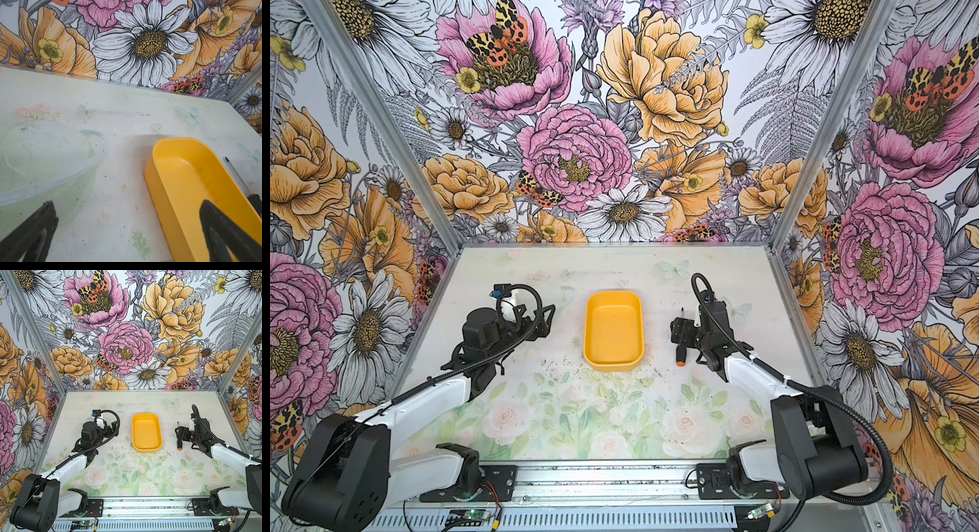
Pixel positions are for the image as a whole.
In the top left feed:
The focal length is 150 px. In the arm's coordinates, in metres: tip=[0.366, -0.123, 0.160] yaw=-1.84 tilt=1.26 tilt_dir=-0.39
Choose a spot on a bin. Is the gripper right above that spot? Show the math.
Bin: pixel (185, 172)
Where the gripper would land: (91, 245)
Gap right in the picture ≈ 0.187 m
Gap up in the picture ≈ 0.130 m
Picture right, in the arm's axes = (cos(yaw), sin(yaw)) = (cos(-1.84), sin(-1.84)) = (-0.266, -0.964)
Picture up, in the arm's axes = (-sin(yaw), cos(yaw)) = (0.964, -0.266)
Move = gap right × picture right + gap up × picture up = 0.187 × (-0.266, -0.964) + 0.130 × (0.964, -0.266) = (0.076, -0.215) m
Target = tip + move = (0.366, -0.123) + (0.076, -0.215) = (0.442, -0.338) m
Length of the move = √(0.076² + (-0.215)²) = 0.228 m
Lined up (within 0.02 m)? 0.228 ≥ 0.02, so no
